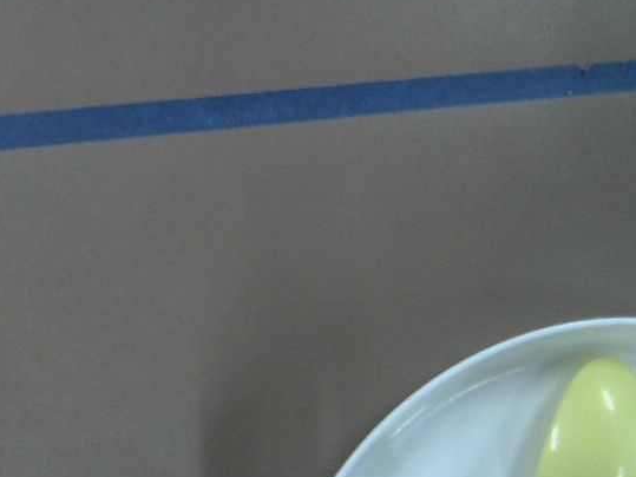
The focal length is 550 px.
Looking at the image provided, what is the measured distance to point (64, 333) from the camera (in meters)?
0.149

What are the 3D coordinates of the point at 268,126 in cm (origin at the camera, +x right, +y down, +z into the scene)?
(-1.4, -3.3, 16.0)

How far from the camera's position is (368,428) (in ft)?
0.512

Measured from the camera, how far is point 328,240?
159 mm

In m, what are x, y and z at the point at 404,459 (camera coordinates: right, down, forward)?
(0.023, 0.059, 0.145)

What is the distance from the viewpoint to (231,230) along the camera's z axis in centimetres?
15.6

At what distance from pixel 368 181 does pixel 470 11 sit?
0.201 feet

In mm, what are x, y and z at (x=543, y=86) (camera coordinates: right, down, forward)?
(68, -46, 170)

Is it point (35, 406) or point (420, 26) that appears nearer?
point (35, 406)

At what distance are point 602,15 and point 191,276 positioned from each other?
149 millimetres

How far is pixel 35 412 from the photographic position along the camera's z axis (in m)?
0.146

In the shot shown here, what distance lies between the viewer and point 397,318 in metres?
0.159

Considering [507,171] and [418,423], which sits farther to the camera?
[507,171]

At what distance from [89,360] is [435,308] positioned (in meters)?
0.100

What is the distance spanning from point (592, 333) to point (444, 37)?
0.313 feet

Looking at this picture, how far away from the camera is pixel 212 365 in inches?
6.01

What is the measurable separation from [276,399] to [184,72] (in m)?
0.098

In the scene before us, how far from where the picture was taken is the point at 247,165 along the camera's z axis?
0.158 metres

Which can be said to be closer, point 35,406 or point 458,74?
point 35,406

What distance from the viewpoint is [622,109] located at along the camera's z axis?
0.172 metres

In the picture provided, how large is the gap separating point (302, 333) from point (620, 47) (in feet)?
0.432
